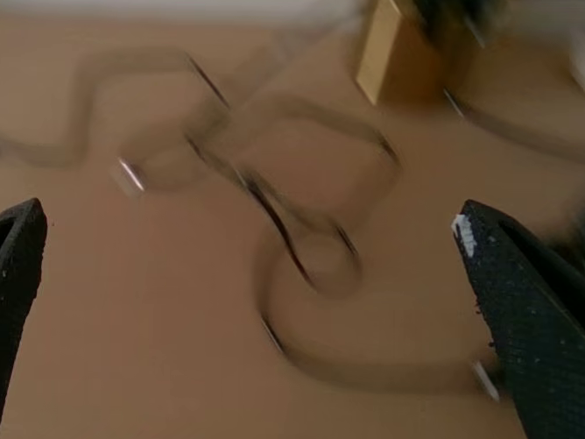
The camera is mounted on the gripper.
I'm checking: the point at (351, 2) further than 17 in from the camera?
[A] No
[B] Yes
[B]
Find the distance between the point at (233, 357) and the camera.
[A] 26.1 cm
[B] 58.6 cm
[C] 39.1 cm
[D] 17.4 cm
[C]
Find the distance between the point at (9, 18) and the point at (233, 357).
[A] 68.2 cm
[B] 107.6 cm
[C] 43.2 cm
[C]
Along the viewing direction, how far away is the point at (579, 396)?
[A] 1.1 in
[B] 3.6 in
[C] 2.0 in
[B]
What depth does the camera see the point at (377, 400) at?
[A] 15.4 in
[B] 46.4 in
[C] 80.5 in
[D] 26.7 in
[A]
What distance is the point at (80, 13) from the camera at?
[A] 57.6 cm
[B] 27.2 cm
[A]
